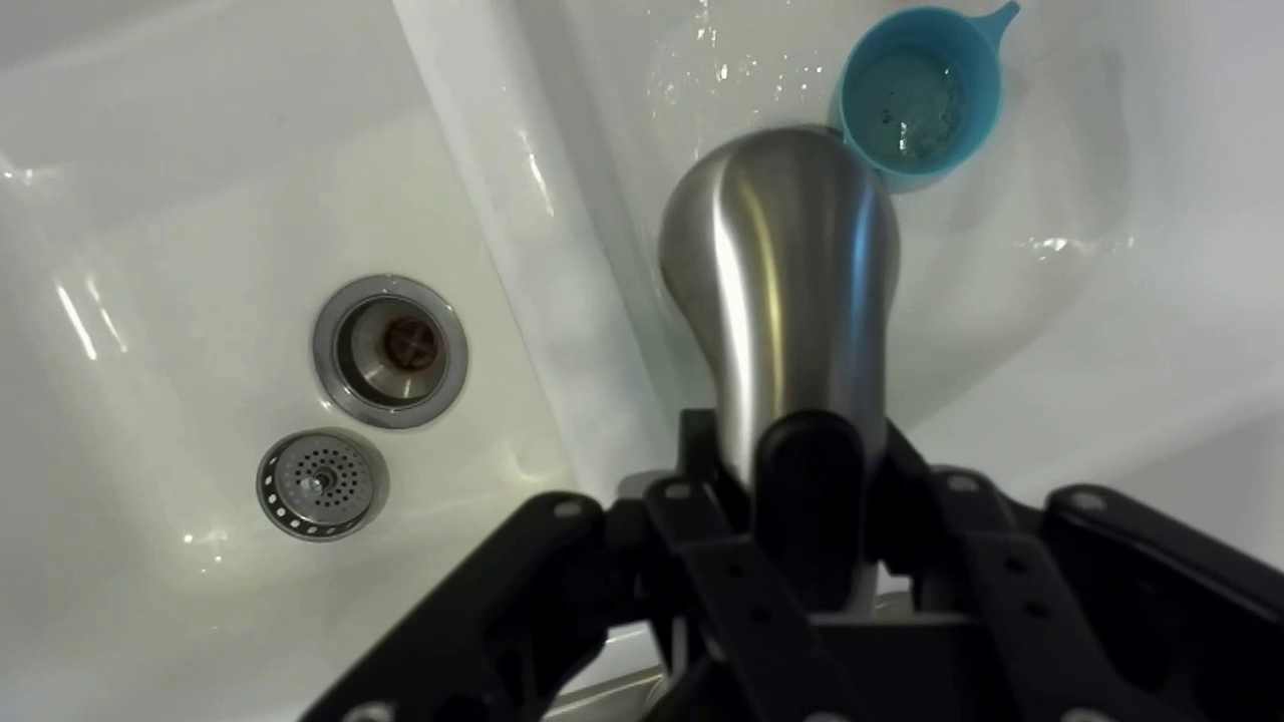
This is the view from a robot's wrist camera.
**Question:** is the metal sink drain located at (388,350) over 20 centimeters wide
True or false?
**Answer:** False.

